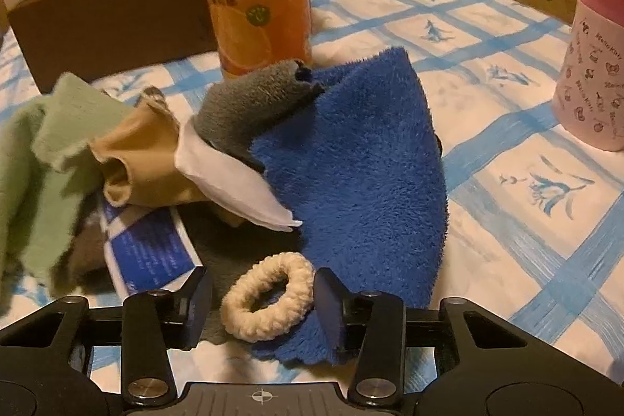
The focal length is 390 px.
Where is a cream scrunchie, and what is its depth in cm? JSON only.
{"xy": [247, 325], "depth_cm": 16.5}
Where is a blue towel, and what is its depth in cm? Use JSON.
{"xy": [356, 167], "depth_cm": 17.8}
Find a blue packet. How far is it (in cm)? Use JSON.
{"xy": [148, 250], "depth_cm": 18.8}
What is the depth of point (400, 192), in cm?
15.7
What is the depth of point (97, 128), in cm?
21.4
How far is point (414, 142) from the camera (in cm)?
16.0
